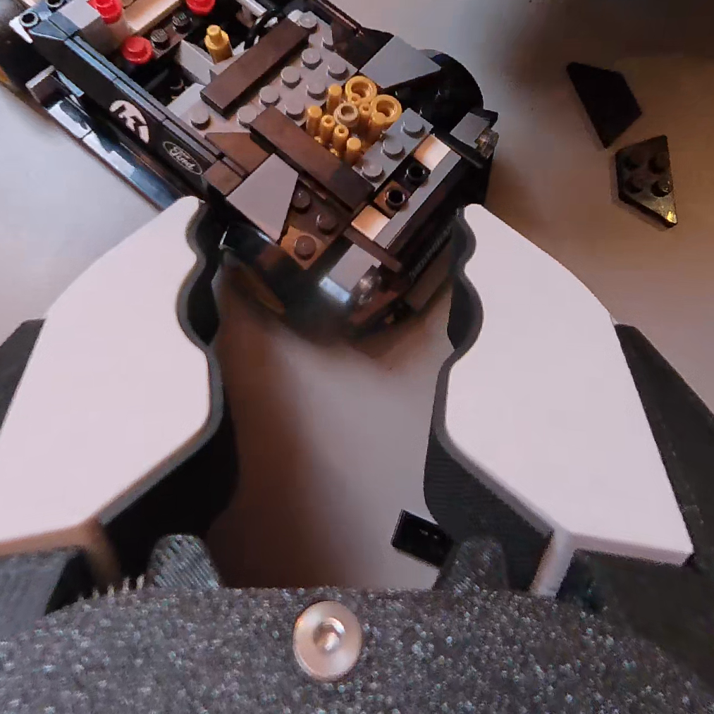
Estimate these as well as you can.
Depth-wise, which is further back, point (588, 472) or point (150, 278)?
point (150, 278)
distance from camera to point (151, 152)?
13 centimetres
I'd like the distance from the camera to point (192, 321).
9 centimetres
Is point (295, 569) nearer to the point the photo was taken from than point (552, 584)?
no
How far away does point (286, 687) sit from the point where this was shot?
5 centimetres
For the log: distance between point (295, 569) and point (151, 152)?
11 centimetres
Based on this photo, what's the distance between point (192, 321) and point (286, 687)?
6 centimetres
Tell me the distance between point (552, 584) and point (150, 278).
7 centimetres
